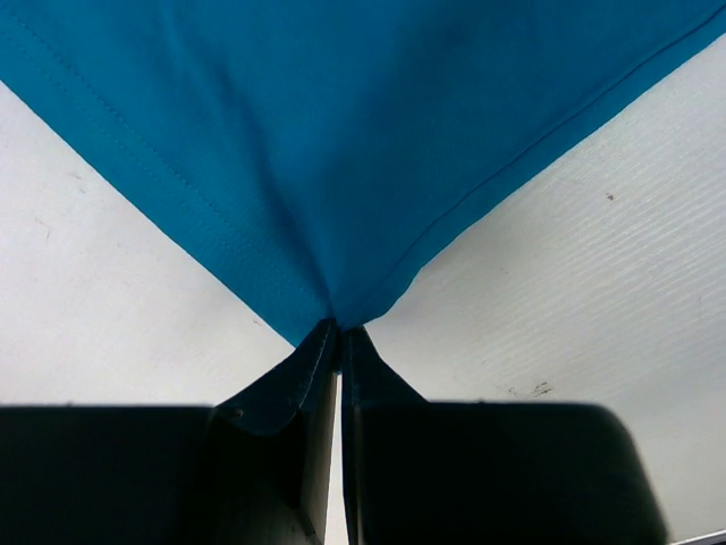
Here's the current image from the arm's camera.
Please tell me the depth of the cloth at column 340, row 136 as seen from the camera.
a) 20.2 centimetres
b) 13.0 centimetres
b
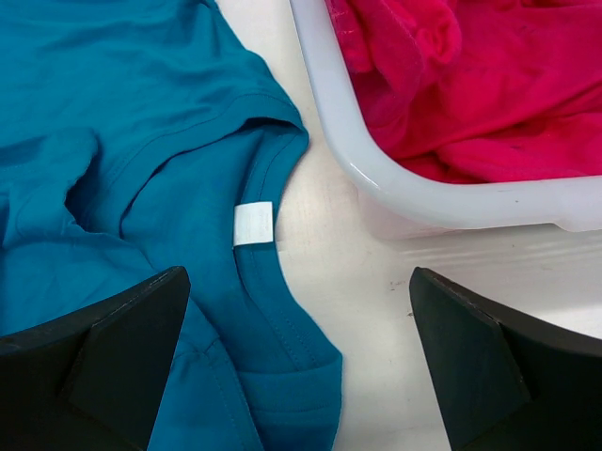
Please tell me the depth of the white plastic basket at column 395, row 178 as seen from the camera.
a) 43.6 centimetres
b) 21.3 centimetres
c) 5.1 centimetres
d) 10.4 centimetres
d
